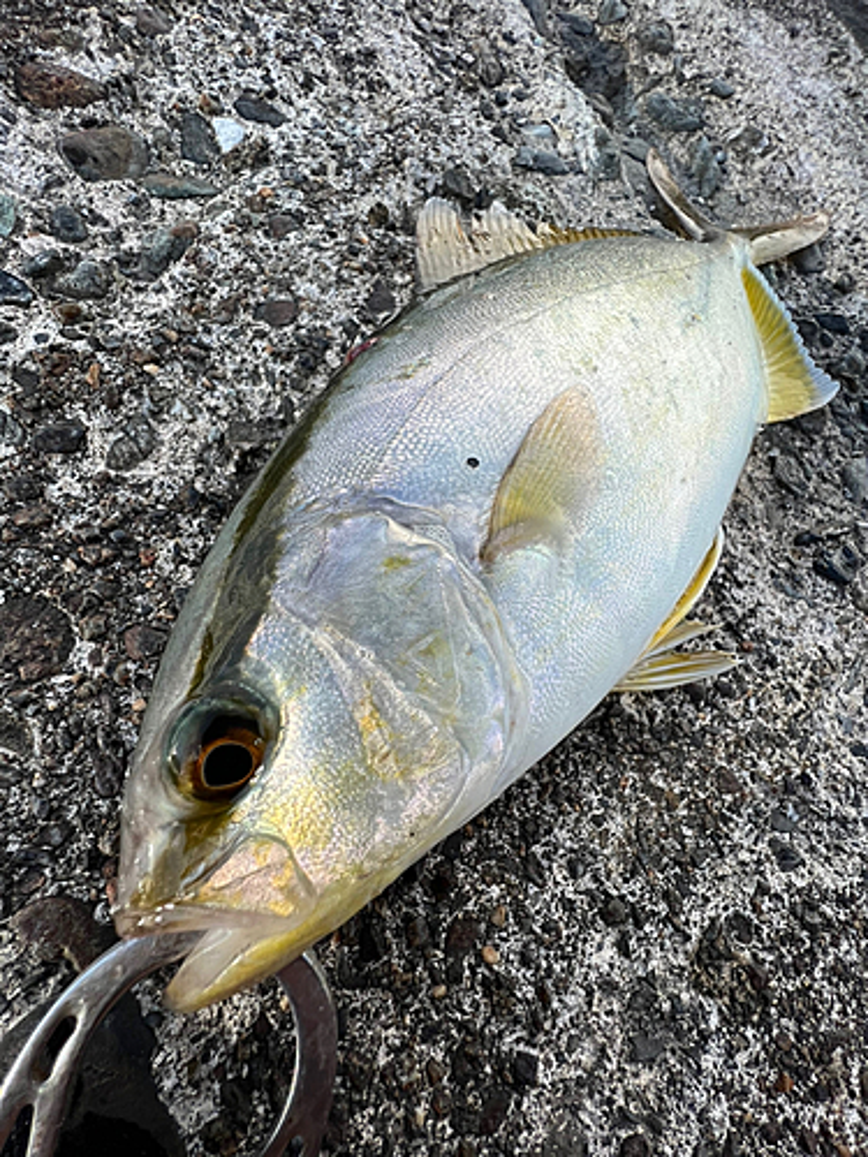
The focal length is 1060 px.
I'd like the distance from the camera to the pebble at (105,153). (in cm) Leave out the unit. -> 36.5
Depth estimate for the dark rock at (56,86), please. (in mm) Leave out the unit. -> 370
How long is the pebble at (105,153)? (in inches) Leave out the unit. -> 1.2
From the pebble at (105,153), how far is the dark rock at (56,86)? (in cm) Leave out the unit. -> 3.2
